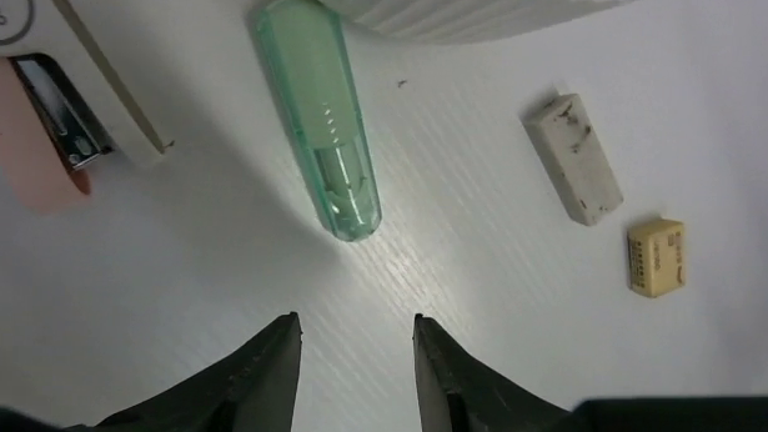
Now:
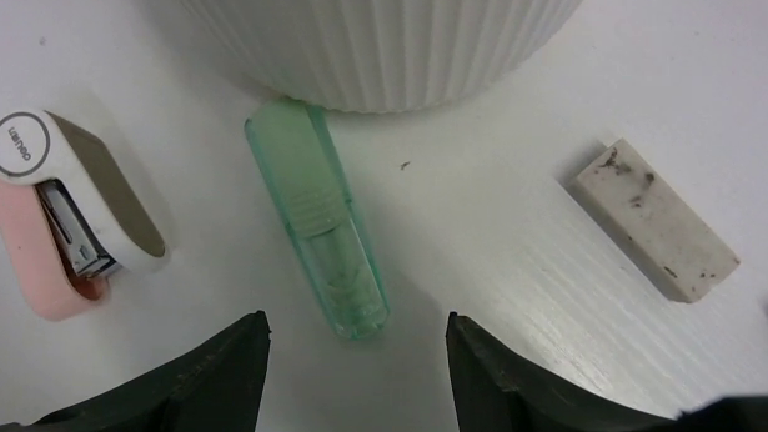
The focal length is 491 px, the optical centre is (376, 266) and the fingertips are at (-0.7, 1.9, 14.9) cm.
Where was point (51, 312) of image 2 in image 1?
[44, 207]
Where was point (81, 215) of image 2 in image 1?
[84, 104]
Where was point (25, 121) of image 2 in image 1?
out of view
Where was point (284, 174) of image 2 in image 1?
[300, 82]
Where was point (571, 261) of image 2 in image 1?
[516, 185]
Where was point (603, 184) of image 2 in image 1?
[557, 130]
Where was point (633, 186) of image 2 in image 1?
[576, 136]
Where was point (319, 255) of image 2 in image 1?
[326, 165]
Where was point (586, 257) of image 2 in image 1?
[527, 183]
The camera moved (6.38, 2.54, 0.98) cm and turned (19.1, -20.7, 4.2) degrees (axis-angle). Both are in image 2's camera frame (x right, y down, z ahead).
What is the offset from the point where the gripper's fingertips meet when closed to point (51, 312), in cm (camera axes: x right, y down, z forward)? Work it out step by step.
Same point in image 1: (44, 207)
Lens distortion: small
Without the rotation = (44, 207) rotated by (-19.1, 20.7, -4.2) degrees = (259, 386)
Parallax in x = 259 - 51 = 208 px
Pixels from centre = 259 - 376 = -117 px
Depth = (focal length * move right - pixels from centre * move ahead) / parallax = (491 * 6.38 - (-117) * 0.98) / 208 = (3132.58 - (-114.66)) / 208 = 3247.24 / 208 = 15.6 cm
Right of the camera = (x - centre x) * depth / focal length = (51 - 376) * 15.6 / 491 = -10.3 cm
Down from the camera = (y - centre y) * depth / focal length = (312 - 266) * 15.6 / 491 = 1.5 cm
From the fingertips = (right, down, depth) - fingertips = (-10.3, 1.5, 15.6) - (-0.7, 1.9, 14.9) = (-9.6, -0.4, 0.7) cm
Would the fingertips close on that exact spot? no
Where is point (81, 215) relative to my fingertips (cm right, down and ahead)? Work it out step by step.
Same point in image 1: (84, 104)
Lens distortion: small
Without the rotation = (84, 104) rotated by (-19.1, 20.7, -4.2) degrees = (293, 296)
Parallax in x = 293 - 81 = 212 px
Pixels from centre = 293 - 376 = -83 px
Depth = (focal length * move right - pixels from centre * move ahead) / parallax = (491 * 6.38 - (-83) * 0.98) / 212 = (3132.58 - (-81.34)) / 212 = 3213.92 / 212 = 15.2 cm
Right of the camera = (x - centre x) * depth / focal length = (81 - 376) * 15.2 / 491 = -9.1 cm
Down from the camera = (y - centre y) * depth / focal length = (215 - 266) * 15.2 / 491 = -1.6 cm
From the fingertips = (right, down, depth) - fingertips = (-9.1, -1.6, 15.2) - (-0.7, 1.9, 14.9) = (-8.4, -3.5, 0.3) cm
Would the fingertips close on that exact spot? no
